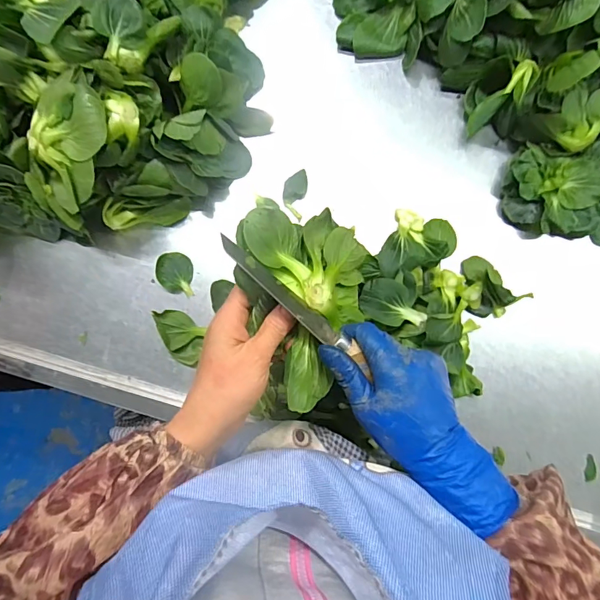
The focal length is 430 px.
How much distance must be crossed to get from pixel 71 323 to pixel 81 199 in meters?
0.154

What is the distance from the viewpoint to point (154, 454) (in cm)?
27.0

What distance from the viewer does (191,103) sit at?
17.45 inches

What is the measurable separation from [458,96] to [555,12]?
0.348 ft

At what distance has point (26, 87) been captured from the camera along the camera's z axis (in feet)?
1.437

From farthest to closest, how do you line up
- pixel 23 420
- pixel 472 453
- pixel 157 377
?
pixel 23 420, pixel 157 377, pixel 472 453

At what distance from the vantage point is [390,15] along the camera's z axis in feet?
1.562

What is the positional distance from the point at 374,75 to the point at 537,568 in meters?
0.652

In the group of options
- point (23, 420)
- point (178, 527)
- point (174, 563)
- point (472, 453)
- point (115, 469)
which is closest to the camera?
point (174, 563)

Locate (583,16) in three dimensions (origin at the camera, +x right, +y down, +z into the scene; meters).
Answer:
(0.260, -0.260, 0.394)

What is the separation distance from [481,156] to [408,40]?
149 millimetres

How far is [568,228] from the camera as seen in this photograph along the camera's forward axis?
0.437 meters

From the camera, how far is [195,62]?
41.1cm

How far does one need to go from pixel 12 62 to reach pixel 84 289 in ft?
0.766

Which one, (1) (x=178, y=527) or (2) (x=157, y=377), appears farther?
(2) (x=157, y=377)

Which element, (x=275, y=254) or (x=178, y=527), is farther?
(x=275, y=254)

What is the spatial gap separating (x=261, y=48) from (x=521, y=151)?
479 mm

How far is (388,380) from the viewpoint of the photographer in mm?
295

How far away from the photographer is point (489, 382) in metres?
0.444

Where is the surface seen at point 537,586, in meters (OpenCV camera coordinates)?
(0.150, 0.181, 0.271)

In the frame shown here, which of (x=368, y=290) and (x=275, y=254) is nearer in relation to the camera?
(x=275, y=254)

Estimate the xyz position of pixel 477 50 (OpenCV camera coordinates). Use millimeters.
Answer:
(175, -246, 423)

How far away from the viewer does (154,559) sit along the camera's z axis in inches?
8.43
